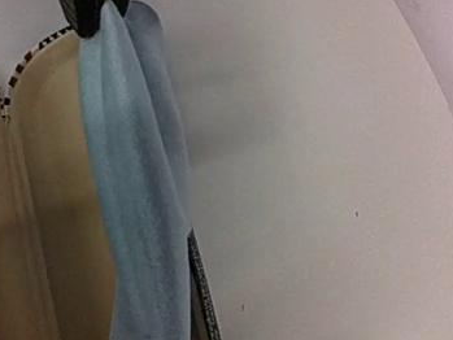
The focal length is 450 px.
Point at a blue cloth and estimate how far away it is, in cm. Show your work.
Location: (135, 138)
Edges: (103, 208), (186, 200)
Apparent size = √((186 - 103)² + (208 - 200)²) = 83 px
Physical size ≈ 1.9 cm
Depth = focal length × physical size / apparent size = 450 × 1.9 / 83 = 10.3 cm
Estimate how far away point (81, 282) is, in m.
0.156
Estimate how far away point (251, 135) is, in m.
0.231
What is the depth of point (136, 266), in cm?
9.4
